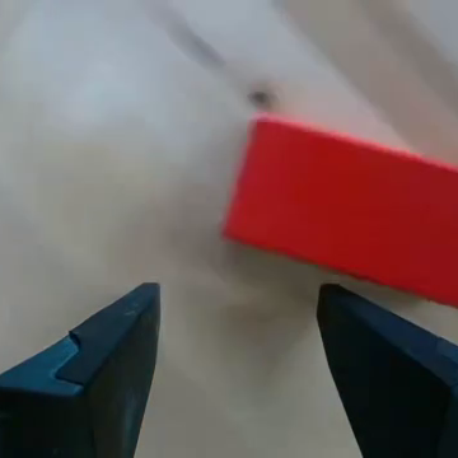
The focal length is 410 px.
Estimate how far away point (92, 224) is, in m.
0.121
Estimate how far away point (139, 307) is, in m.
0.089
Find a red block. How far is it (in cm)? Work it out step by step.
Pixel: (373, 209)
Opposite edges: (354, 275), (390, 148)
Size in pixels = √((390 - 354)² + (275 - 148)²) = 132 px
True size ≈ 2.9 cm
Depth = focal length × true size / size in pixels = 410 × 2.9 / 132 = 9.0 cm
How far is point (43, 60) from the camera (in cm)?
11.5
